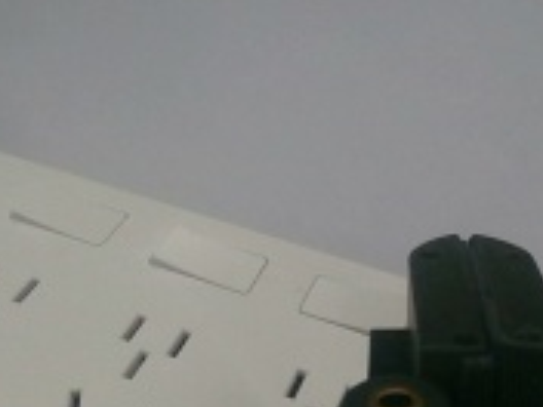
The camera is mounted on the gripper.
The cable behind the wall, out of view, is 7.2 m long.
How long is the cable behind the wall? 7.2 m
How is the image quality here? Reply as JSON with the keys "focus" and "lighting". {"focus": "soft and slightly blurry", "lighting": "dim"}
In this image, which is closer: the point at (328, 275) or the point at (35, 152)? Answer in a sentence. That would be the point at (328, 275).
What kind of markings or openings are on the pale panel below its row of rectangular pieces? It has short, dark, narrow slots scattered across it.
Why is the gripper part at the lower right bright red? It isn't red; the part at the lower right is black or very dark.
